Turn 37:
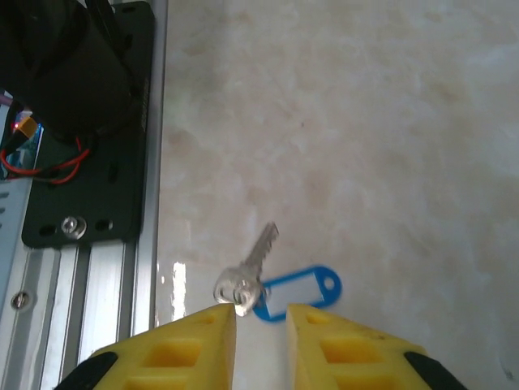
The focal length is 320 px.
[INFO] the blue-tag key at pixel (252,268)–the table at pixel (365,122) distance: 0.119 m
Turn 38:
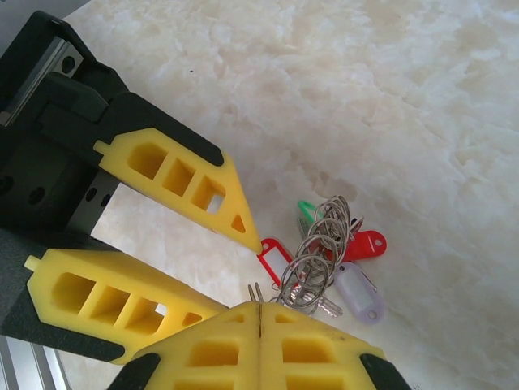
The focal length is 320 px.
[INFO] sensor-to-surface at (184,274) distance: 0.280 m
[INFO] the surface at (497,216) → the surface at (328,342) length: 0.245 m
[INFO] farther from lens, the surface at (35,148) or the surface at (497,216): the surface at (497,216)
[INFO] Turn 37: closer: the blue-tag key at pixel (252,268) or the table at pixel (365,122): the blue-tag key
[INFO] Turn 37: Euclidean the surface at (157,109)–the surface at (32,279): 0.133 m
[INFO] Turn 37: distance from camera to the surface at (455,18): 0.234 m
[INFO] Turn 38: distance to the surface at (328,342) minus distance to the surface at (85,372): -0.194 m
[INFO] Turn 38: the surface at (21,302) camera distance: 0.092 m
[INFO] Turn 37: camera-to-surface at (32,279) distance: 0.187 m
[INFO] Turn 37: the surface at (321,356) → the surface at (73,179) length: 0.195 m
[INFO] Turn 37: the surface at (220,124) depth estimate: 0.216 m
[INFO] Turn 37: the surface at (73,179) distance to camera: 0.201 m
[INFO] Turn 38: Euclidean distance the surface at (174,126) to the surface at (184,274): 0.198 m
